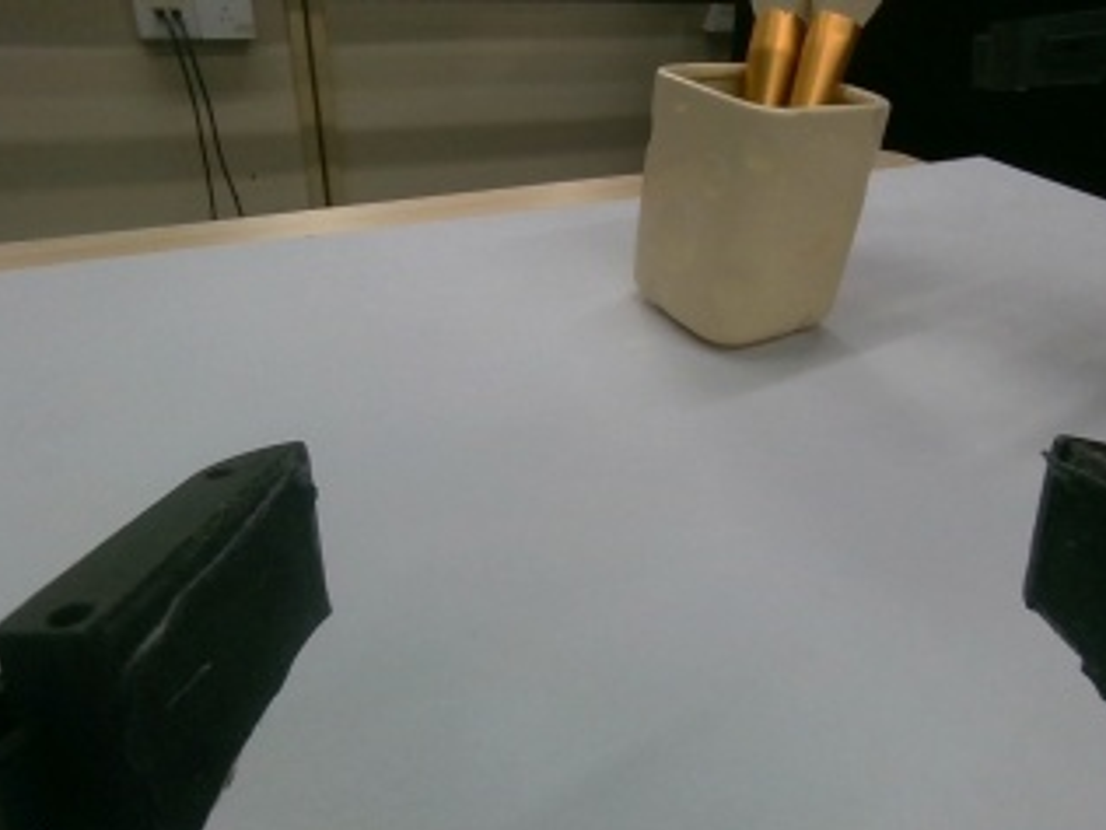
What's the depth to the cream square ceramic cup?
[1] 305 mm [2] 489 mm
1
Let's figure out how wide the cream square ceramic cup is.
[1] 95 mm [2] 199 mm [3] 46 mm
1
